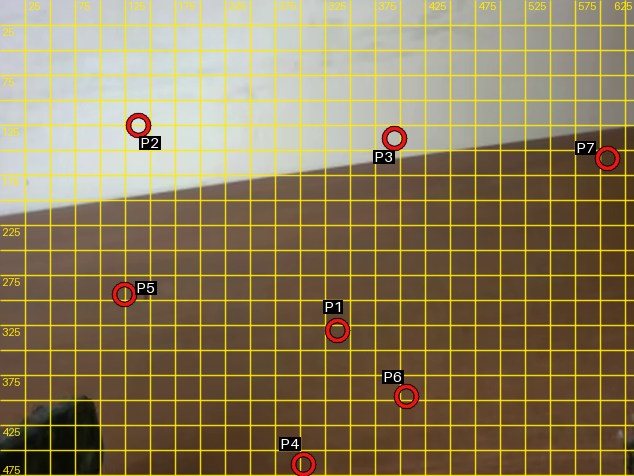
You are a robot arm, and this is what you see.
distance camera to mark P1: 386 mm
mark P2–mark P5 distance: 216 mm
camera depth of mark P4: 297 mm
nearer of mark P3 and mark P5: Mark P5
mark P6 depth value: 323 mm
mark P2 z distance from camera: 608 mm
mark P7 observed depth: 534 mm
